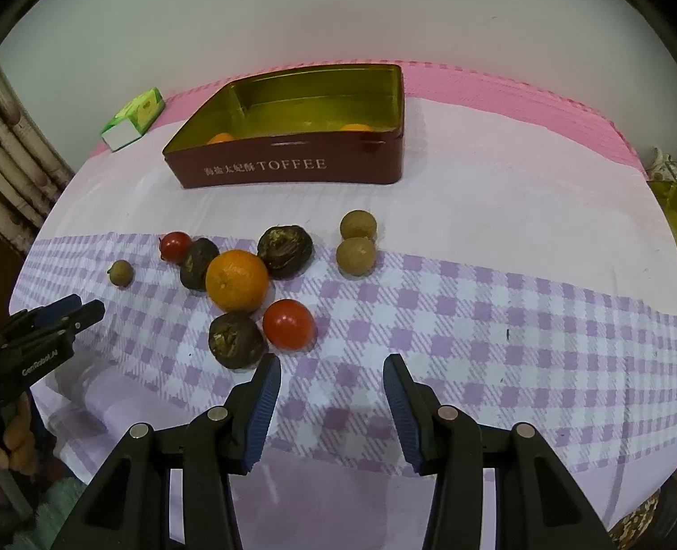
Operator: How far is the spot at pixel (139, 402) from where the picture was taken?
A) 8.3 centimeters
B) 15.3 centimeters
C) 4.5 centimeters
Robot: B
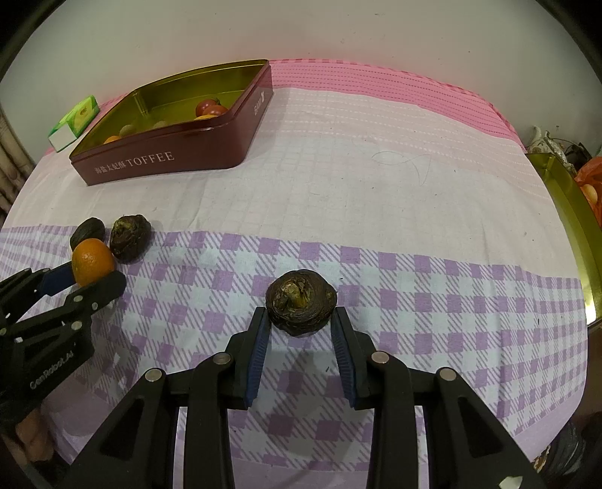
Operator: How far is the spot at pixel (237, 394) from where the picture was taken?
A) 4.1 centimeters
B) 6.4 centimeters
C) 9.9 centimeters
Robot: B
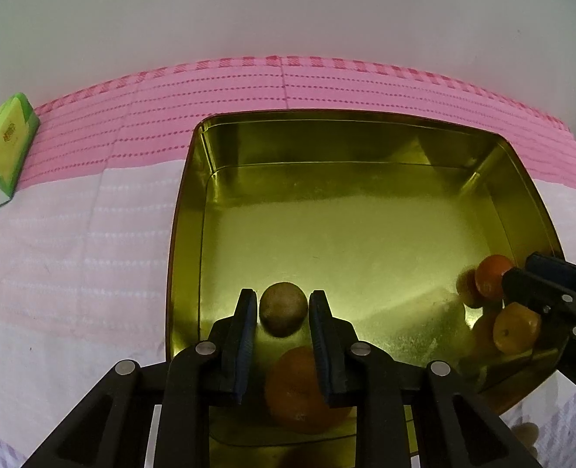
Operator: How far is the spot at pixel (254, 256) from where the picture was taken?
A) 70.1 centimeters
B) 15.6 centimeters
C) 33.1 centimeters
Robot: B
